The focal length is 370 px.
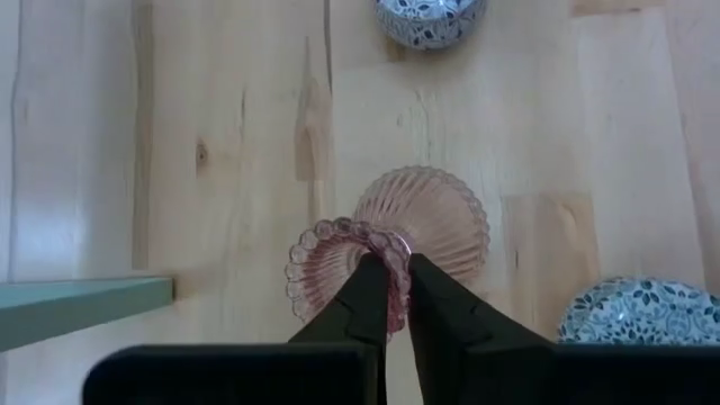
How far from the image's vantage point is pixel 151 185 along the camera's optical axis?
0.227 m

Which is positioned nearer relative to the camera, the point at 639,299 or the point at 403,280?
the point at 403,280

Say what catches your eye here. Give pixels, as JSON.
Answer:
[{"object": "pink ribbed glass vase", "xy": [433, 219]}]

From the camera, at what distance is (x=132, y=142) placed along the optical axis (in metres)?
0.232

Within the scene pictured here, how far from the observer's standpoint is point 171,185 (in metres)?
0.225

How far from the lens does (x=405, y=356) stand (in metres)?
0.194

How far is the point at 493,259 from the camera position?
7.65 inches

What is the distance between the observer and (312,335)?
0.061 m

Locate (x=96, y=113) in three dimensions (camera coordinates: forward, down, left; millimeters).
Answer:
(239, -62, 177)

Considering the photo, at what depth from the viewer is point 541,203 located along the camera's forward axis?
0.194 m

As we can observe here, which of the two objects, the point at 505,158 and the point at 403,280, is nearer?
the point at 403,280

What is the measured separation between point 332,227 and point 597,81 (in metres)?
0.181

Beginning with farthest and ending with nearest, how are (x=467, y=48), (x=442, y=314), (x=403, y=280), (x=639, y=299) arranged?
1. (x=467, y=48)
2. (x=639, y=299)
3. (x=403, y=280)
4. (x=442, y=314)

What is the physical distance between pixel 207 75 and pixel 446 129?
6.05 inches

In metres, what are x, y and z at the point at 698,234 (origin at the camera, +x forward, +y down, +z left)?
(0.183, 0.014, -0.170)

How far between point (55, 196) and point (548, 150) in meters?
0.305

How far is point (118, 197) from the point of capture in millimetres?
228

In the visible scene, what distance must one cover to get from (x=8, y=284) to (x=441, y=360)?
28.2cm
